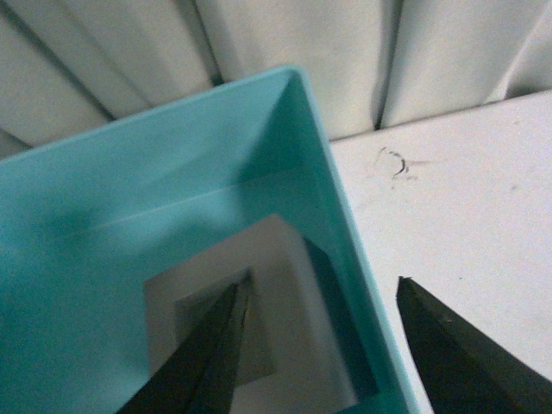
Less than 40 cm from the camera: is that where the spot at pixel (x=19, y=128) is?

Yes.

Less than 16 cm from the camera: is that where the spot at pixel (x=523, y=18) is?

No.

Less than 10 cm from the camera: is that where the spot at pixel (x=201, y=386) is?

Yes.

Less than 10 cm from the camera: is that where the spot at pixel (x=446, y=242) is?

No.

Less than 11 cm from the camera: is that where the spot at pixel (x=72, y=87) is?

No.

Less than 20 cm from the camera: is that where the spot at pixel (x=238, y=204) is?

No.

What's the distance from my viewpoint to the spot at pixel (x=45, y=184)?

26.3 cm.

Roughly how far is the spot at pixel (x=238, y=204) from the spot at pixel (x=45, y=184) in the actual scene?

15.1 cm.

